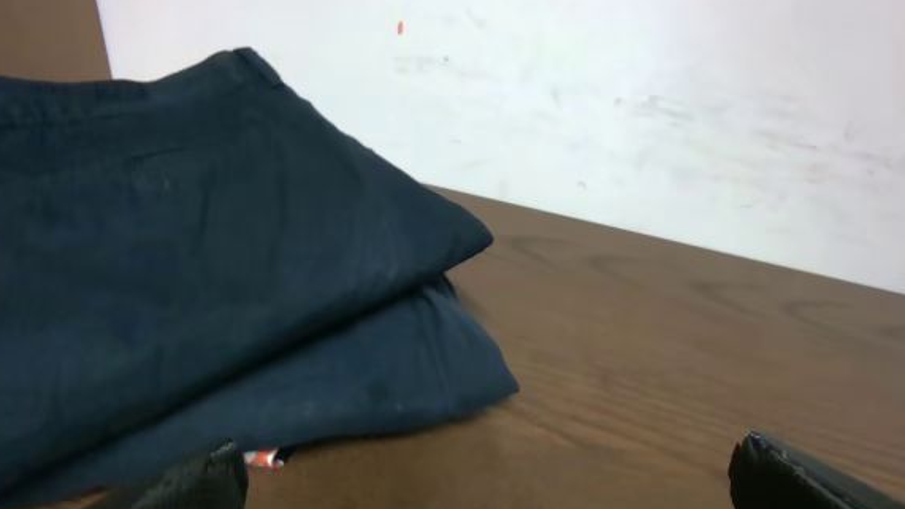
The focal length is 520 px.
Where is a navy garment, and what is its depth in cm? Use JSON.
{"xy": [203, 229], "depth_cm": 24.3}
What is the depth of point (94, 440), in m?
0.204
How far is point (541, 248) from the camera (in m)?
0.523
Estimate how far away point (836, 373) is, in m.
0.434
